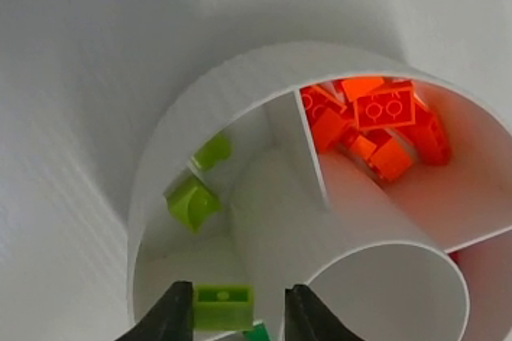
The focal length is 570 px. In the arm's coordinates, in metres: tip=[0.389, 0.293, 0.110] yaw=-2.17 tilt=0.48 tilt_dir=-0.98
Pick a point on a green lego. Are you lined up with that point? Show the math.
Green lego: pixel (224, 308)
Going straight down, the gripper lands at: (238, 290)
Offset right in the picture ≈ -0.005 m
Offset up in the picture ≈ -0.002 m
Picture right, in the arm's axes = (cos(yaw), sin(yaw)) = (cos(-2.17), sin(-2.17)) = (-0.564, -0.826)
Picture up, in the arm's axes = (-sin(yaw), cos(yaw)) = (0.826, -0.564)
Move = offset right * picture right + offset up * picture up = -0.005 * (-0.564, -0.826) + (-0.002) * (0.826, -0.564) = (0.001, 0.005) m
Goal = tip + move = (0.389, 0.293) + (0.001, 0.005) = (0.390, 0.298) m
Distance to move = sqrt(0.001^2 + 0.005^2) = 0.005 m
Lined up (within 0.02 m)? 0.005 < 0.02, so yes
